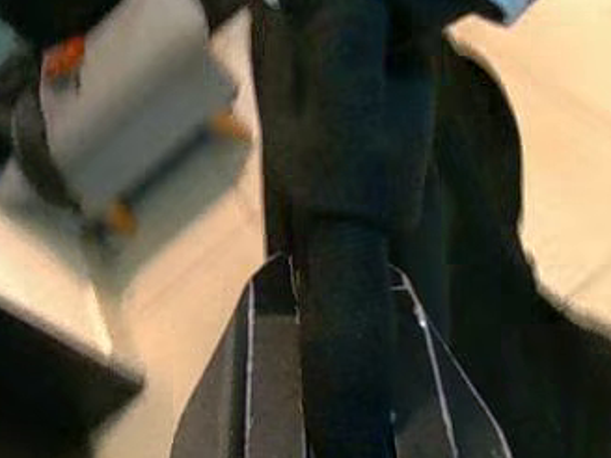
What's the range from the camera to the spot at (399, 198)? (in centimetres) Roughly 8.4 cm.
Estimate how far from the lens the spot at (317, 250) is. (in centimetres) Roughly 7.9 cm.
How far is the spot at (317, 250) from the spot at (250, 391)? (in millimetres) Roughly 16 mm.
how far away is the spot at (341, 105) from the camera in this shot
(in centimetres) Roughly 8.5 cm.
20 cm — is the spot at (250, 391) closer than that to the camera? Yes.
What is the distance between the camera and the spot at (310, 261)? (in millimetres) Roughly 79 mm.
